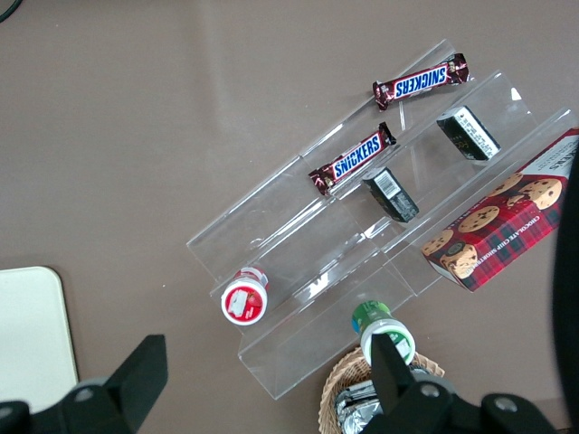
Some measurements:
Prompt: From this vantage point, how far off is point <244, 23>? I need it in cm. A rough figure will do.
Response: Somewhere near 55 cm.

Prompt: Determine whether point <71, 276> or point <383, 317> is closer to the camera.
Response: I'd say point <383, 317>.

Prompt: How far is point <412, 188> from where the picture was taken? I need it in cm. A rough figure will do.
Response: Estimated at 58 cm.

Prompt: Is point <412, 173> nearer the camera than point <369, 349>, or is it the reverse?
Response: Going with point <369, 349>.

